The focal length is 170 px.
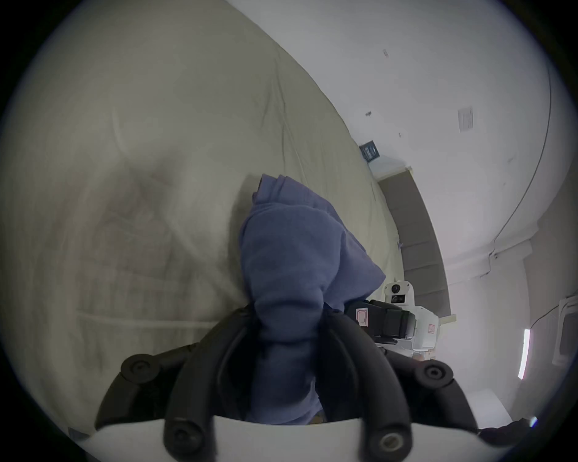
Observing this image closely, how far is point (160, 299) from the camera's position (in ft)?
0.239

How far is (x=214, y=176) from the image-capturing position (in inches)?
4.81

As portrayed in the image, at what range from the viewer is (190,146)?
0.109m

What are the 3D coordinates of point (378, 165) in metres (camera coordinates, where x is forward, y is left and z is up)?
(1.255, -0.743, 0.546)

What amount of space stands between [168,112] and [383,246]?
2.408 ft

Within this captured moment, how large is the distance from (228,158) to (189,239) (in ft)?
0.261

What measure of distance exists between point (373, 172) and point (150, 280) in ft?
5.193

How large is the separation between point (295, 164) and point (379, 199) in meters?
0.850

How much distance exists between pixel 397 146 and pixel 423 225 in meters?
0.630

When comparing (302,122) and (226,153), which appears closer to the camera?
(226,153)

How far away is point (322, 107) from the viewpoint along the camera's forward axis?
538 mm

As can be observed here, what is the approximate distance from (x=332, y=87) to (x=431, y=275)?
49.07 inches

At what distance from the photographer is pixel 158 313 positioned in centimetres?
6.9

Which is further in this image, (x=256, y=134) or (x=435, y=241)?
(x=435, y=241)

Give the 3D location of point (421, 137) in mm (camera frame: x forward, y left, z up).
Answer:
(934, -996, 709)

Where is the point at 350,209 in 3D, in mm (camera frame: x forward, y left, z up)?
(384, -143, 50)

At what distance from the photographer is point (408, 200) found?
1.064 m

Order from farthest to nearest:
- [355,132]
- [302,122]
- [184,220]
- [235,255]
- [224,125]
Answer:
[355,132]
[302,122]
[224,125]
[235,255]
[184,220]

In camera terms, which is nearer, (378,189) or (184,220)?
(184,220)

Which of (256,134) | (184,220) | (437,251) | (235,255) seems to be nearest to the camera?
(184,220)

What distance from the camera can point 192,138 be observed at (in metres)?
0.111

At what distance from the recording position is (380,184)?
127.4cm

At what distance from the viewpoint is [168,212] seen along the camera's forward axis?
8.9 cm
